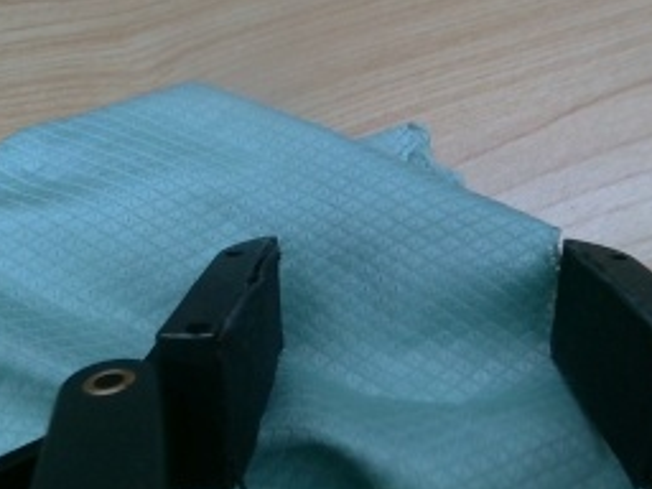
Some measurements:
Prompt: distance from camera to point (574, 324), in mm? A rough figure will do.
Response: About 86 millimeters.

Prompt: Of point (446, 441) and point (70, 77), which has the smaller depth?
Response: Point (446, 441) is in front.

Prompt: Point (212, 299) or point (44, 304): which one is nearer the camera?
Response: Point (212, 299), it seems.

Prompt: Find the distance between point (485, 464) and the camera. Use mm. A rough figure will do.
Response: Around 79 millimeters.

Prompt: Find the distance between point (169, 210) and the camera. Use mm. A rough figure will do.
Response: 106 millimeters from the camera.

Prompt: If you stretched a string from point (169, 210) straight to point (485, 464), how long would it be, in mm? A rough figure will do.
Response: They're about 70 millimeters apart.

